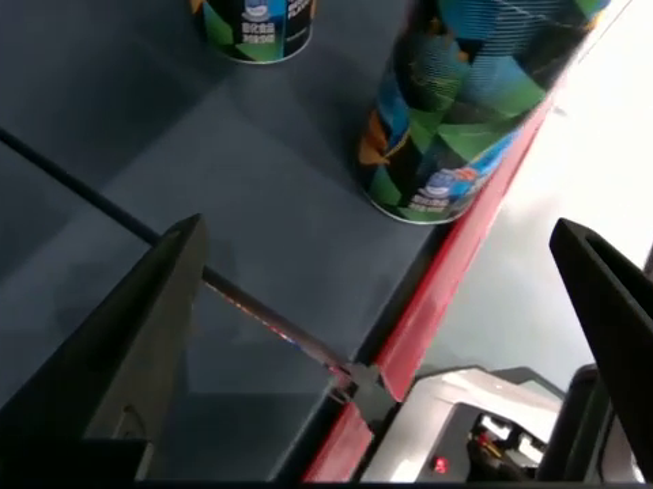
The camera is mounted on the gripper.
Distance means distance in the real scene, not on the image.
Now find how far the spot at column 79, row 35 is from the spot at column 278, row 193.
The distance is about 14.4 cm.
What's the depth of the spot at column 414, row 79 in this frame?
Around 15.4 cm.
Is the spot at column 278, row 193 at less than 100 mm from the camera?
No
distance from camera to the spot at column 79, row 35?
Approximately 25.1 cm.
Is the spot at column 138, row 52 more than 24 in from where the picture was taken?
No
